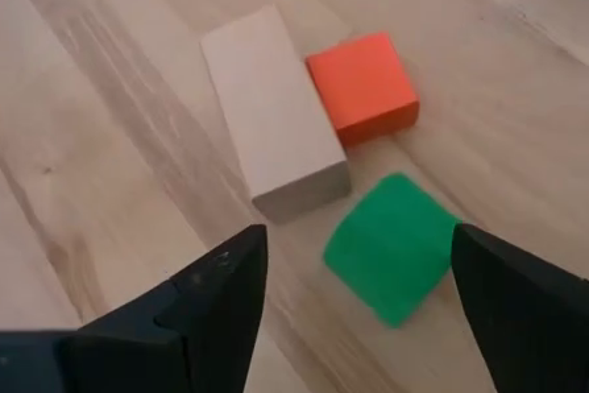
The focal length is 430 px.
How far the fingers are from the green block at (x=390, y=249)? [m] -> Distance is 0.009 meters.
